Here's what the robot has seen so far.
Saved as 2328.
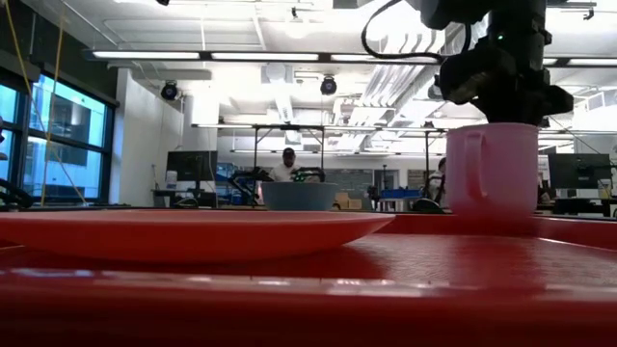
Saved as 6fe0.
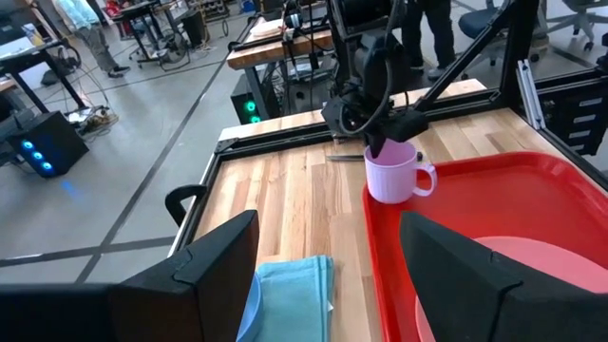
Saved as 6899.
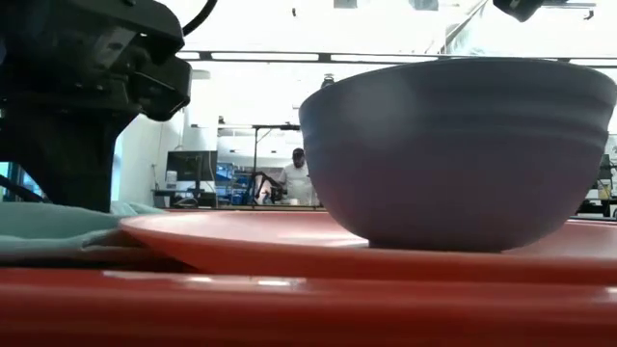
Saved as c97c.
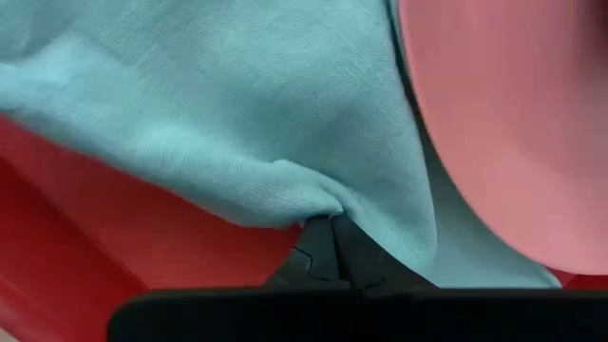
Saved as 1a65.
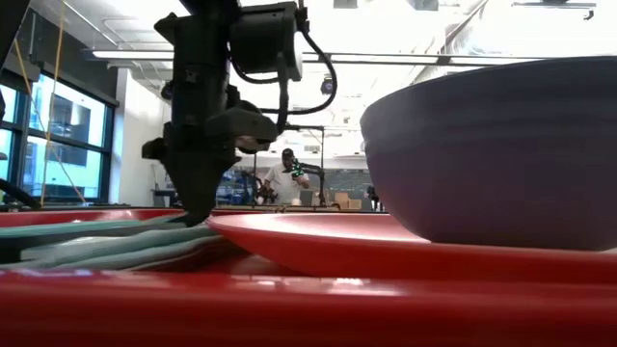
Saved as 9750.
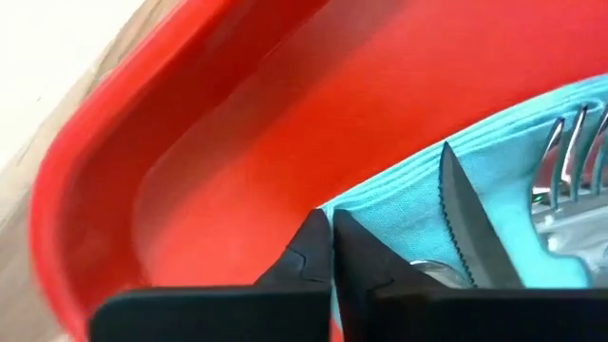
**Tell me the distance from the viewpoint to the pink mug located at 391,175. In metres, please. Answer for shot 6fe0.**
0.51

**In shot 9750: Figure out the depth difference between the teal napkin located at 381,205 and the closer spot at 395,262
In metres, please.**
0.05

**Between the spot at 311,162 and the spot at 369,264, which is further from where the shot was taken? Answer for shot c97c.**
spot at 311,162

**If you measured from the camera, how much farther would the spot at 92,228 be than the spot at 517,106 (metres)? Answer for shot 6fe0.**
1.49

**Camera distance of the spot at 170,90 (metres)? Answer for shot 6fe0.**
4.31

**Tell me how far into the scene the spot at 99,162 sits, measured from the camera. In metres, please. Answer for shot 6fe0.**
3.03

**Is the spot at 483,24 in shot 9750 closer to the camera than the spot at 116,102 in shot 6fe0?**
Yep

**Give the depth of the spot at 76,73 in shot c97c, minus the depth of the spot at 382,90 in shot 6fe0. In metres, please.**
-0.30

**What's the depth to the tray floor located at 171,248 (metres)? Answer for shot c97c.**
0.12

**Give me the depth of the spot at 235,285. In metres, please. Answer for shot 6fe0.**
0.08

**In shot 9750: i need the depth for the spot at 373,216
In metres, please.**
0.12

